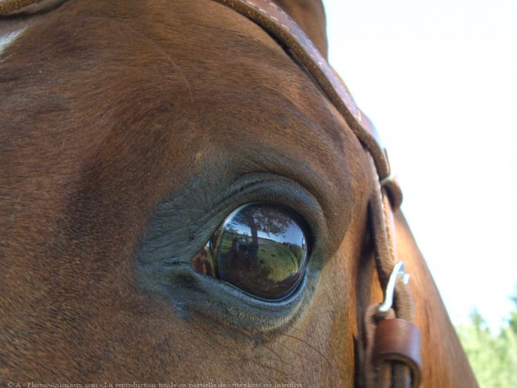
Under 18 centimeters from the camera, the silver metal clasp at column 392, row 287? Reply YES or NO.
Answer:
NO
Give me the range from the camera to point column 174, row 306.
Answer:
31.7 centimeters
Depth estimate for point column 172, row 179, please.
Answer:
32.3 centimeters
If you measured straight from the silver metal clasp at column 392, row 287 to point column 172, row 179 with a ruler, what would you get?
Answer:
11.7 centimeters
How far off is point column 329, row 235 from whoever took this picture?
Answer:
35.4 centimeters
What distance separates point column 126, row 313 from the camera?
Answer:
30.9 centimeters
